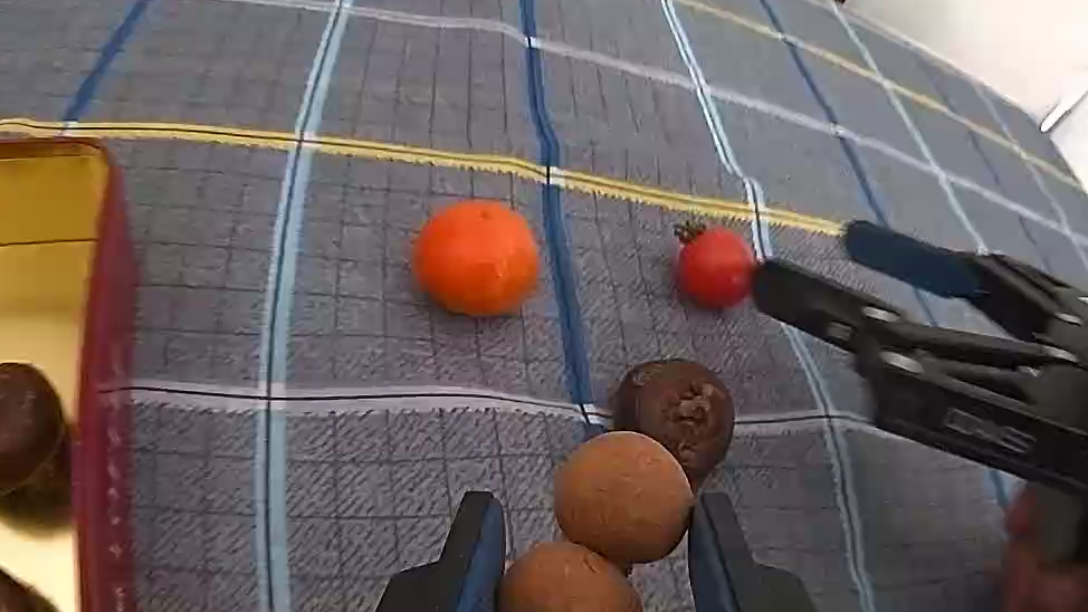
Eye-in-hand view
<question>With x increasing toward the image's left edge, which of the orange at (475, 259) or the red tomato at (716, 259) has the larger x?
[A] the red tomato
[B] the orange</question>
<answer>[B]</answer>
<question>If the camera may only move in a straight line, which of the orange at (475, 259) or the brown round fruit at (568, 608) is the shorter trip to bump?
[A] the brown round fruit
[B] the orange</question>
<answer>[A]</answer>
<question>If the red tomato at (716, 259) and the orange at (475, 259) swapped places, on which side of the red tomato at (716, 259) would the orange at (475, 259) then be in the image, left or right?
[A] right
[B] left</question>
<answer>[A]</answer>
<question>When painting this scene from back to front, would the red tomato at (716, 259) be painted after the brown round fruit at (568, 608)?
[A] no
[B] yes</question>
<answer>[A]</answer>
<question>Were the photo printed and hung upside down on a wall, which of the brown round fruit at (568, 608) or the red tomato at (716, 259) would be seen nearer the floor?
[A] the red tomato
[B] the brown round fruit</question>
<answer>[A]</answer>
